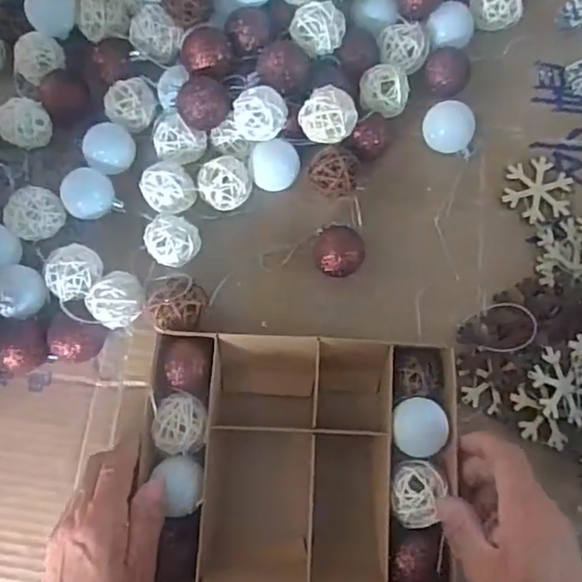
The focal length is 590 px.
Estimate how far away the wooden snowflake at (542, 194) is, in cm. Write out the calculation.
Opposite edges: (503, 190), (572, 190)
Physical span ~ 5.5 cm
Apparent span = 572 - 503 = 69 px
Distance = focal length * physical span / apparent span = 590 * 5.5 / 69 = 47.0 cm
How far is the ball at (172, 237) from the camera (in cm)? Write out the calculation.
Opposite edges: (143, 241), (201, 241)
Physical span ~ 4.3 cm
Apparent span = 201 - 143 = 58 px
Distance = focal length * physical span / apparent span = 590 * 4.3 / 58 = 43.7 cm
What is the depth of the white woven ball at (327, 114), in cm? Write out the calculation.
Opposite edges: (297, 115), (358, 114)
Physical span ~ 4.4 cm
Apparent span = sqrt((358 - 297)**2 + (115 - 114)**2) = 61 px
Distance = focal length * physical span / apparent span = 590 * 4.4 / 61 = 42.6 cm
